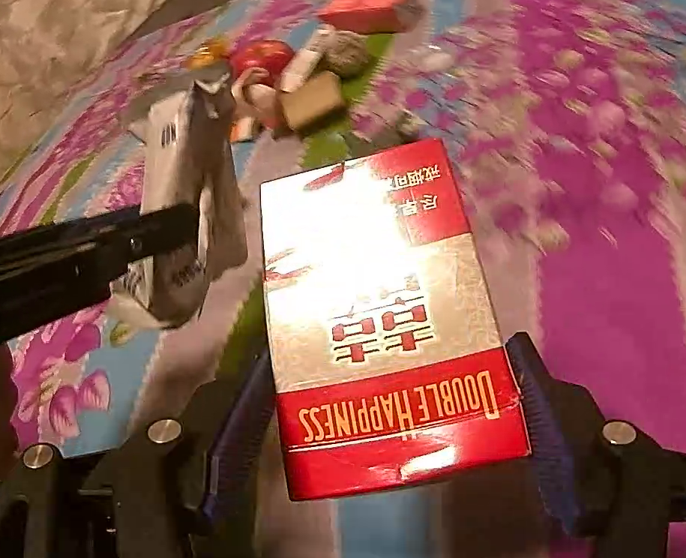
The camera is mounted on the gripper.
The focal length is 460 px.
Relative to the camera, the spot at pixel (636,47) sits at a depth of 27.9 centimetres.
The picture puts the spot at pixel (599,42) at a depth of 30.2 centimetres.
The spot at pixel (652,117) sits 23.7 centimetres from the camera.
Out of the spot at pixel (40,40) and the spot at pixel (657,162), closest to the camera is the spot at pixel (657,162).
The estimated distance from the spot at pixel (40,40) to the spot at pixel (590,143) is 174.6 centimetres.
